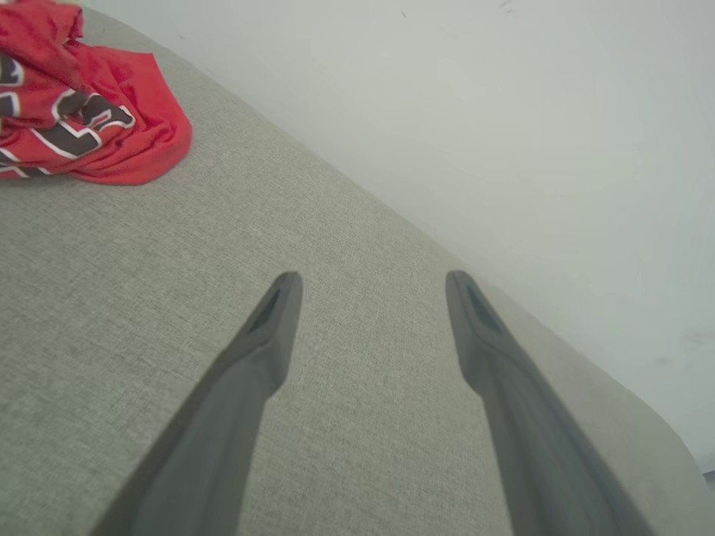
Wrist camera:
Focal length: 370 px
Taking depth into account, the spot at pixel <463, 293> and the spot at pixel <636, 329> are 84.9 centimeters apart.
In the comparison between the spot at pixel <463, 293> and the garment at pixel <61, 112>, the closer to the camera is the spot at pixel <463, 293>.
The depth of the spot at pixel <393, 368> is 27.4 centimeters.
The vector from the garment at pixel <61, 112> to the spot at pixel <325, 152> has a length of 46.6 centimeters.
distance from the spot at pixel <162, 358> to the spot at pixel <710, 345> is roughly 100.2 centimeters
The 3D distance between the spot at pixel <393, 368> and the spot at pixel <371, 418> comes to 4.6 centimeters.
